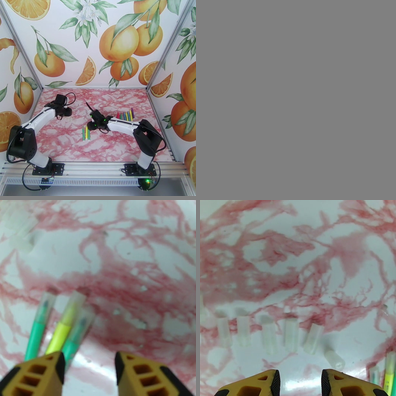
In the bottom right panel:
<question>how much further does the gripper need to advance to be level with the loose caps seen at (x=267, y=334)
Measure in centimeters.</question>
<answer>8.5</answer>
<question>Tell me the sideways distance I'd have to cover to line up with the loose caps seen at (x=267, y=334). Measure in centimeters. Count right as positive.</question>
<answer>-4.2</answer>
